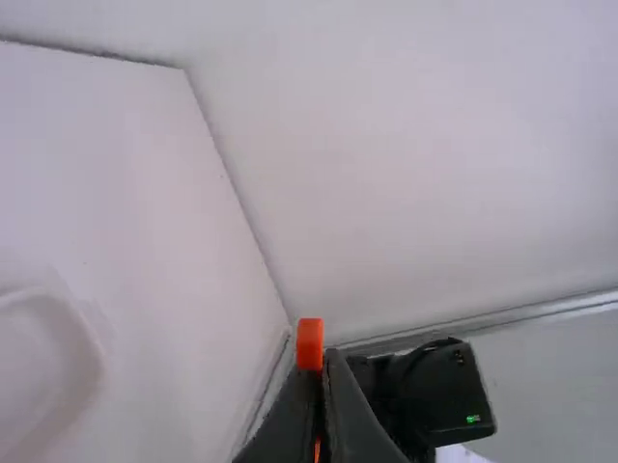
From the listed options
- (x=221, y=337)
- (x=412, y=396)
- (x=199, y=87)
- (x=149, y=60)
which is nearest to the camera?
(x=412, y=396)

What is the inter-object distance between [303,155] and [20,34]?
21.25 inches

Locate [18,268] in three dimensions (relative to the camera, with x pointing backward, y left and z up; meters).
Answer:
(-0.388, 0.311, -0.035)

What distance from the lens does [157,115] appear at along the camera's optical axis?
2.309ft

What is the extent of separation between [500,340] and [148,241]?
78.9cm

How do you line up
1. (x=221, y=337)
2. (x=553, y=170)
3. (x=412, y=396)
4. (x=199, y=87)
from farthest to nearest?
(x=199, y=87) → (x=553, y=170) → (x=221, y=337) → (x=412, y=396)

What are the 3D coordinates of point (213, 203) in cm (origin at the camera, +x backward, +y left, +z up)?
(-81.3, 22.3, 6.9)

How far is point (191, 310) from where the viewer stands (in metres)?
0.637

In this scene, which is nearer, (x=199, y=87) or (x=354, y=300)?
(x=199, y=87)

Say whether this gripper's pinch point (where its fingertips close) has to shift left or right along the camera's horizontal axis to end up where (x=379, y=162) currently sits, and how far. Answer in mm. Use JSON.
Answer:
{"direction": "right", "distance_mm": 140}

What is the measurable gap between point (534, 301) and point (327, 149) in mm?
608

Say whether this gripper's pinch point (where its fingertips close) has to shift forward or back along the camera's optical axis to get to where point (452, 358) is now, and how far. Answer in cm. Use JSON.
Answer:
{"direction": "forward", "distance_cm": 16.7}

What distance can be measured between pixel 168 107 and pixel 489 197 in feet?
2.323

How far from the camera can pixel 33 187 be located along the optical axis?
0.428 meters

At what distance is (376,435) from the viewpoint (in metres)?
0.057

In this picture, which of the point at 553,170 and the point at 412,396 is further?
the point at 553,170

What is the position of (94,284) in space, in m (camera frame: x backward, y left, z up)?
(-0.469, 0.280, -0.061)

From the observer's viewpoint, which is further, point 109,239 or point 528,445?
point 528,445

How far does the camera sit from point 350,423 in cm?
6.0

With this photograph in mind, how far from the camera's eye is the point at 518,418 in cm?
91.1

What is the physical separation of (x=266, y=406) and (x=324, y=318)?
0.316m

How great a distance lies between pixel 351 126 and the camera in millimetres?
845

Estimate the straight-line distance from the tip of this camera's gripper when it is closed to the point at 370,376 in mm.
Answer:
216

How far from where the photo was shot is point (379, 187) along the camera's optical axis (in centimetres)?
87.7

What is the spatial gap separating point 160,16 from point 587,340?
1059 mm

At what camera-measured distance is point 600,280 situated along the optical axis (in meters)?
0.850

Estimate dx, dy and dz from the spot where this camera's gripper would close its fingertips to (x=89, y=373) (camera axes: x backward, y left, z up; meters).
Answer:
(-0.305, 0.245, -0.114)
